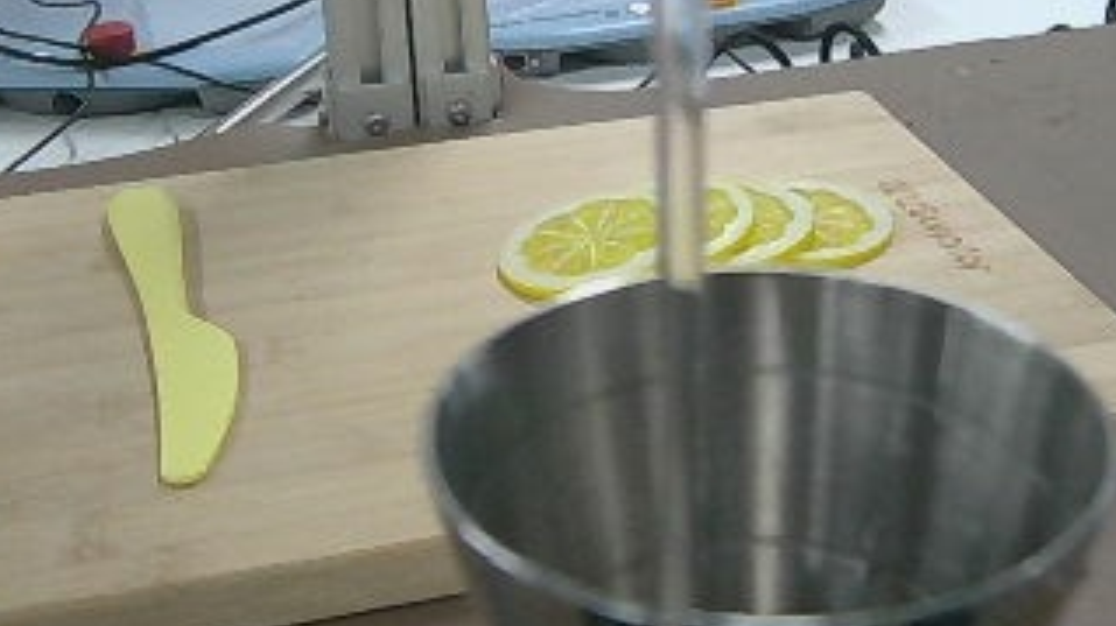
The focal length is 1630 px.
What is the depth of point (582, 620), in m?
0.109
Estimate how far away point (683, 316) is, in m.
0.136
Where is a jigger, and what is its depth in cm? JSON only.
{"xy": [771, 554], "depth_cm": 14.2}
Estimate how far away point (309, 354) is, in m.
0.452
